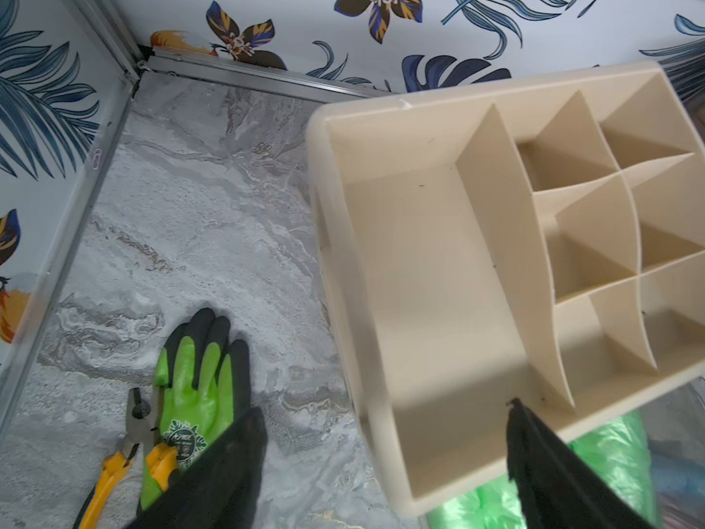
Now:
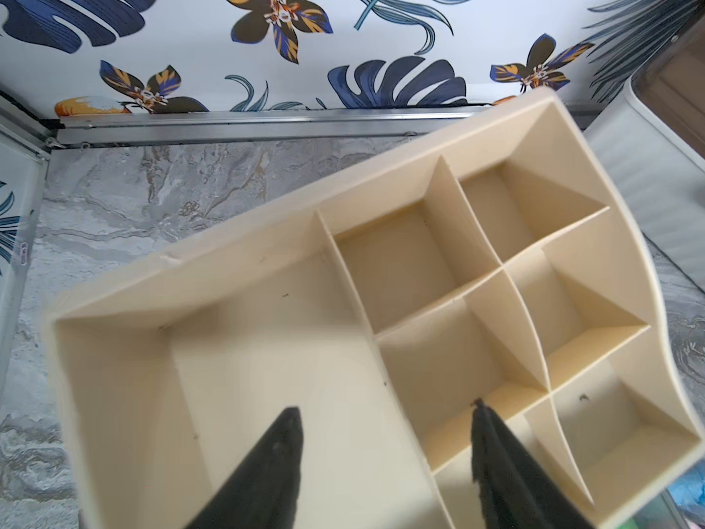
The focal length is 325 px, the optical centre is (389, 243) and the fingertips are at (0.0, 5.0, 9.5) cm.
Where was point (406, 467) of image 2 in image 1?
[505, 330]
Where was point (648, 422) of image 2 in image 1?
[690, 341]
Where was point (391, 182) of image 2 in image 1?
[538, 101]
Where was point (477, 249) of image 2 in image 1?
[594, 165]
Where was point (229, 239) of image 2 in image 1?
[437, 104]
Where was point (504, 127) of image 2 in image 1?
[620, 83]
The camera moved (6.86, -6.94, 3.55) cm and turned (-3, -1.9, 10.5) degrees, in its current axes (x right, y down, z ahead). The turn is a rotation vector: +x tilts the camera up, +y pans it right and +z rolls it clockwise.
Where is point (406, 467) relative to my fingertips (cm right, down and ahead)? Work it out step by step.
Same point in image 1: (505, 330)
Lens distortion: small
Corrected for the turn = (505, 330) rotated by (3, 1.9, -10.5) degrees = (528, 290)
Parallax in y = 290 - 467 = -177 px
Pixels from centre = 290 - 243 = 47 px
Depth = (focal length · move down - pixels from centre · move ahead) / parallax = (325 · (-6.94) - 47 · 3.55) / (-177) = (-2255.5 - 166.85) / (-177) = -2422.35 / (-177) = 13.7 cm
Right of the camera ≈ 0.7 cm
Down from the camera ≈ 8.9 cm
Offset = (right, down, depth) - fingertips = (0.7, 8.9, 13.7) - (0.0, 5.0, 9.5) = (0.7, 3.9, 4.2) cm
Between the fingers? no
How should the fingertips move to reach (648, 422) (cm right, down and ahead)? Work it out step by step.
Same point in image 1: (690, 341)
Lens distortion: small
Corrected for the turn = (690, 341) rotated by (3, 1.9, -10.5) degrees = (719, 267)
Parallax in y = 267 - 422 = -155 px
Pixels from centre = 267 - 243 = 24 px
Depth = (focal length · move down - pixels from centre · move ahead) / parallax = (325 · (-6.94) - 24 · 3.55) / (-155) = (-2255.5 - 85.2) / (-155) = -2340.7 / (-155) = 15.1 cm
Right of the camera ≈ 12.1 cm
Down from the camera ≈ 7.8 cm
Offset = (right, down, depth) - fingertips = (12.1, 7.8, 15.1) - (0.0, 5.0, 9.5) = (12.1, 2.8, 5.6) cm
Between the fingers? no
